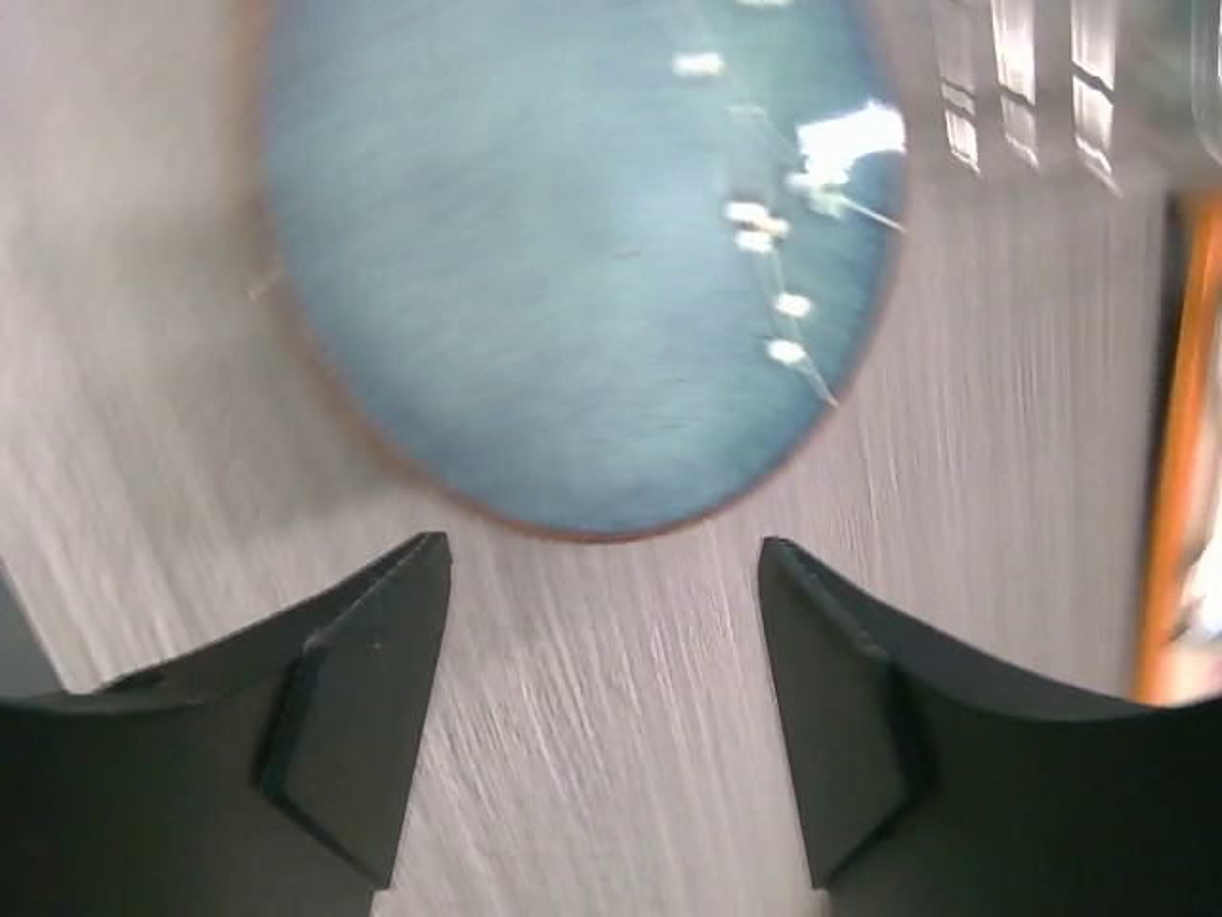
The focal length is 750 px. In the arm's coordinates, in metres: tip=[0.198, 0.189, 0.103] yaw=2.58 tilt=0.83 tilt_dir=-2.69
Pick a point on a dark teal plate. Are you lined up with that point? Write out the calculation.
Dark teal plate: at (531, 295)
Where the gripper would land if lowered straight down: (455, 466)
Offset right in the picture ≈ 0.025 m
Offset up in the picture ≈ 0.051 m
Picture right, in the arm's axes = (cos(yaw), sin(yaw)) = (cos(2.58), sin(2.58)) = (-0.846, 0.533)
Picture up, in the arm's axes = (-sin(yaw), cos(yaw)) = (-0.533, -0.846)
Move = offset right × picture right + offset up × picture up = 0.025 × (-0.846, 0.533) + 0.051 × (-0.533, -0.846) = (-0.048, -0.030) m
Target = tip + move = (0.198, 0.189) + (-0.048, -0.030) = (0.150, 0.159) m
Length of the move = √((-0.048)² + (-0.030)²) = 0.057 m
Lined up (within 0.02 m)? 0.057 ≥ 0.02, so no
